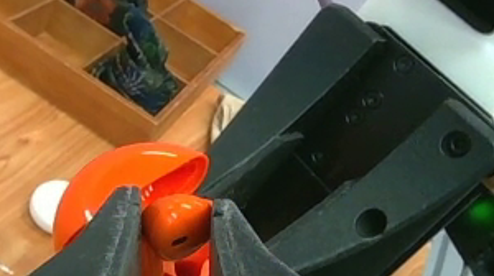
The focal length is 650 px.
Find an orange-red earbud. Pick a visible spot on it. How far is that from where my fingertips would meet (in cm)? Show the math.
Where the fingertips would meet: pixel (174, 210), depth ≈ 14.9 cm
Orange-red earbud: pixel (180, 219), depth ≈ 13.9 cm
Ahead = object depth - fingertip depth = 13.9 - 14.9 = -1.0 cm
Right of the fingertips ≈ 0.1 cm
Down from the fingertips ≈ 0.1 cm
Total distance = sqrt(ahead^2 + right^2 + down^2) = sqrt((-1.0)^2 + 0.1^2 + 0.1^2) = 1.0 cm
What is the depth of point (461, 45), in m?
0.200
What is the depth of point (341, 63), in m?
0.200
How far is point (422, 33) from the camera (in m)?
0.205
